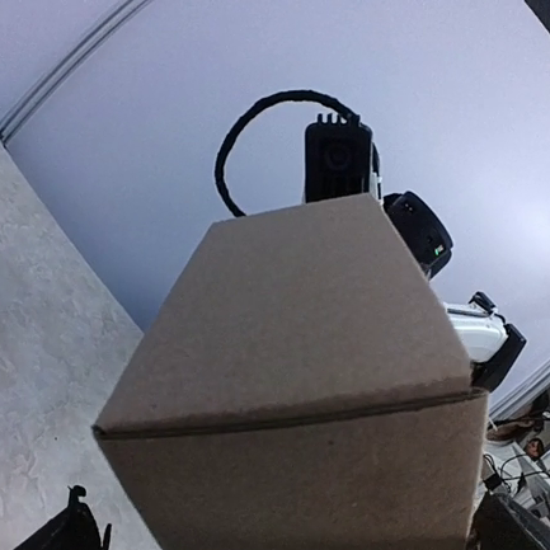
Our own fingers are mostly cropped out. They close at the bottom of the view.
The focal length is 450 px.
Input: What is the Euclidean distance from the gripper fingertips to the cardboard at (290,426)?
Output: Around 0.049m
